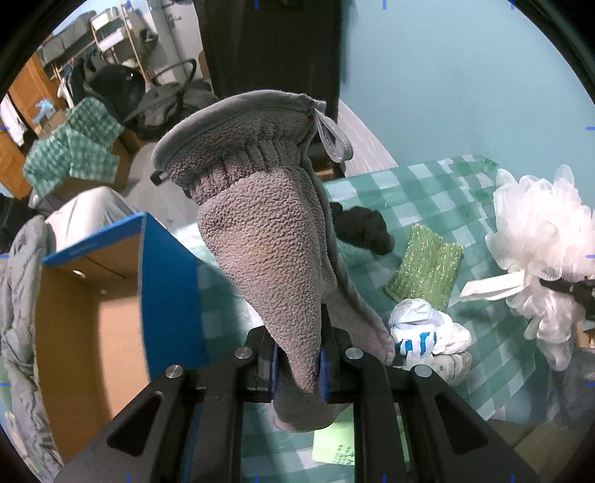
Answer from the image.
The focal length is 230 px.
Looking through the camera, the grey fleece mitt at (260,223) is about 8 centimeters away.
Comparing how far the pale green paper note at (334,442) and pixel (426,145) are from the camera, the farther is pixel (426,145).
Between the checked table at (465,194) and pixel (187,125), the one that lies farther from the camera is the checked table at (465,194).
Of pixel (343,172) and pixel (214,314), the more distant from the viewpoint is pixel (343,172).
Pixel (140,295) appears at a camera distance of 14 centimeters.
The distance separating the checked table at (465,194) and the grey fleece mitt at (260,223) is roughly 37 centimeters.
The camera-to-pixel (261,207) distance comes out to 8 centimeters.
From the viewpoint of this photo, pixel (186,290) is 22 centimeters away.
